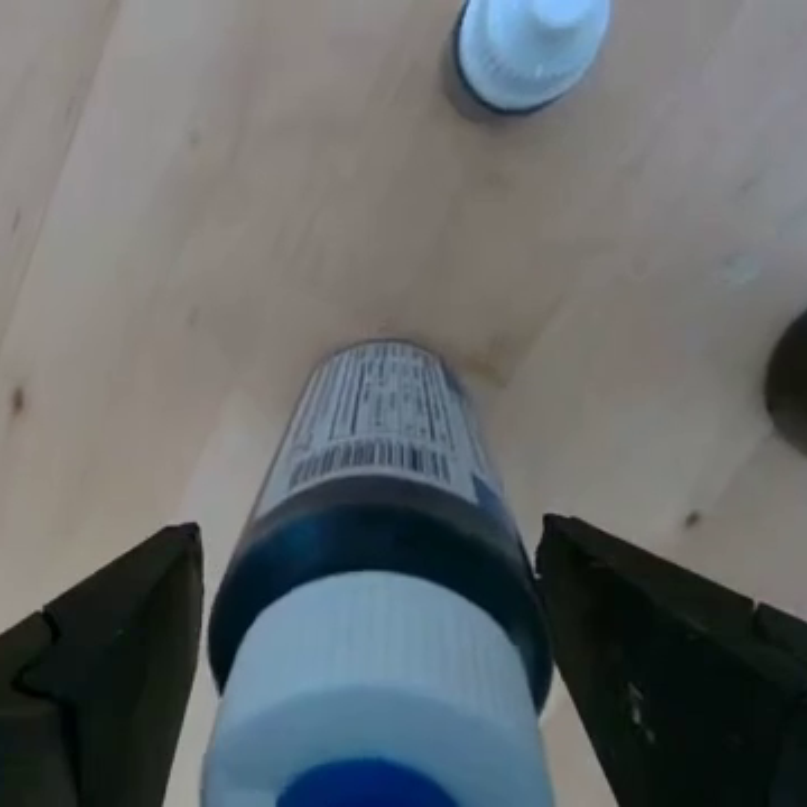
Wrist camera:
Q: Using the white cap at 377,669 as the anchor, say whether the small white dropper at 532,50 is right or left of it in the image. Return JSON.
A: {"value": "right"}
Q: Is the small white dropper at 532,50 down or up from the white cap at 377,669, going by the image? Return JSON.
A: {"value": "up"}
